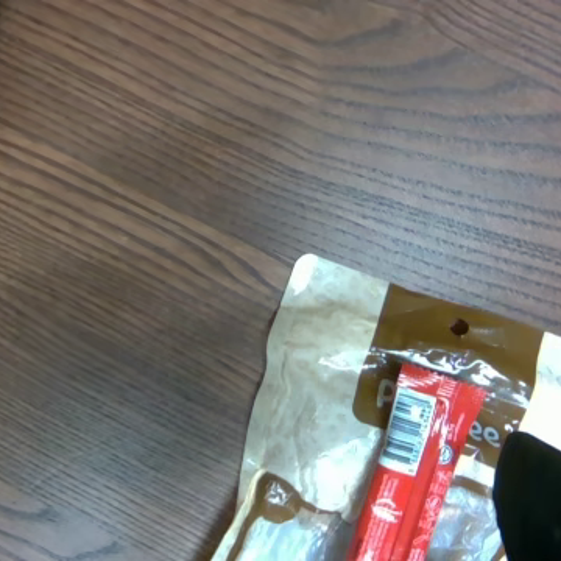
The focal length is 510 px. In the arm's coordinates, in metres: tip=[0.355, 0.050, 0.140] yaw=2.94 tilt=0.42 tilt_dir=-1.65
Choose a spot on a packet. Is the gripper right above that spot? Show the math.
Packet: pixel (354, 328)
Going straight down, the gripper lands at: (234, 340)
Gap right in the image ≈ 0.054 m
Gap up in the image ≈ 0.008 m
Image right, in the arm's axes = (cos(yaw), sin(yaw)) = (cos(2.94), sin(2.94)) = (-0.980, 0.200)
Image up, in the arm's axes = (-sin(yaw), cos(yaw)) = (-0.200, -0.980)
Move = gap right · image right + gap up · image up = 0.054 · (-0.980, 0.200) + 0.008 · (-0.200, -0.980) = (-0.055, 0.003) m
New position = tip + move = (0.355, 0.050) + (-0.055, 0.003) = (0.300, 0.053) m
Length of the move = √((-0.055)² + 0.003²) = 0.055 m
Lined up (within 0.02 m)? 0.055 ≥ 0.02, so no
